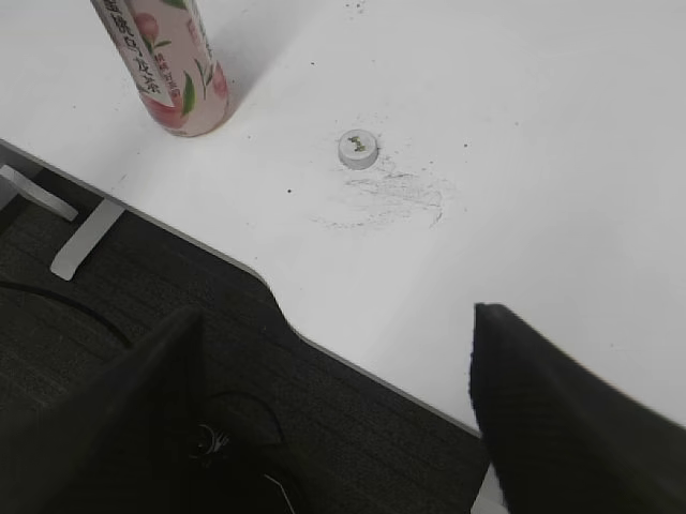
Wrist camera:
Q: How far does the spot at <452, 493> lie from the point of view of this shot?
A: 1003 mm
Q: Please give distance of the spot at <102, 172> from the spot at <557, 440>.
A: 396 mm
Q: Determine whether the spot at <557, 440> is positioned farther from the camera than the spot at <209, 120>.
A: no
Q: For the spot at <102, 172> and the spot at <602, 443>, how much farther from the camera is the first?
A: 332 mm
